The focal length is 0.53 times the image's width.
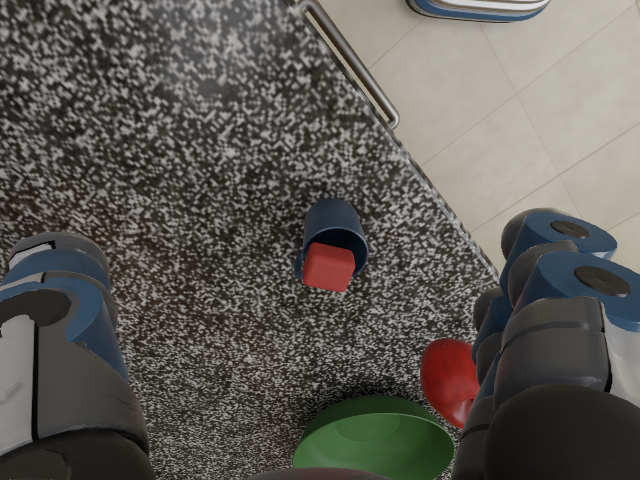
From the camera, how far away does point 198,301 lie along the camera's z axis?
0.632m

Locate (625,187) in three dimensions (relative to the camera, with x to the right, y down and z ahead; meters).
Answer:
(1.390, -0.239, 1.584)

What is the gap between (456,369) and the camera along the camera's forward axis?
0.449 metres

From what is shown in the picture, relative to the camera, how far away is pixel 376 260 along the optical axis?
0.597 m

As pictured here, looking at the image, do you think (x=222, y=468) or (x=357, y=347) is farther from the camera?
(x=222, y=468)

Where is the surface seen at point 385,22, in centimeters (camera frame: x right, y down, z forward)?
(22.9, -75.9, 121.5)

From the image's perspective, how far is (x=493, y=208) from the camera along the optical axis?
1619mm

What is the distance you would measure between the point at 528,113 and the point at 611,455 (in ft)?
5.455

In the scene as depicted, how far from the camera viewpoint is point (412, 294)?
2.099 ft

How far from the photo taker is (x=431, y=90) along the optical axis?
1.338m

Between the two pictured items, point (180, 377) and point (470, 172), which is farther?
point (470, 172)

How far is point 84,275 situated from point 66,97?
0.485 meters

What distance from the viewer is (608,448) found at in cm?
4.1

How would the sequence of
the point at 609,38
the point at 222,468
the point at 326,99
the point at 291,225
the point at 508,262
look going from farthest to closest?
the point at 609,38 > the point at 222,468 > the point at 291,225 > the point at 326,99 > the point at 508,262

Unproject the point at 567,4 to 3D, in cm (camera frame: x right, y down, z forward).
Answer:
(85.7, -81.5, 120.5)

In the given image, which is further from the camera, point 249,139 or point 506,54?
point 506,54

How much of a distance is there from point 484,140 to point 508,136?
0.322ft

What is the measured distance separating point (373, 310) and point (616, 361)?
24.24 inches

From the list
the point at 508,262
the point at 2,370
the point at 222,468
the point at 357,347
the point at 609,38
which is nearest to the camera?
the point at 2,370

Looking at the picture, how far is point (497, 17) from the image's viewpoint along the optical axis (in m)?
1.104

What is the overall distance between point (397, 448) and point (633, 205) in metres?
1.635

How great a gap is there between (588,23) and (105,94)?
157.4 cm

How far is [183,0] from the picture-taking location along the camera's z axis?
0.396m
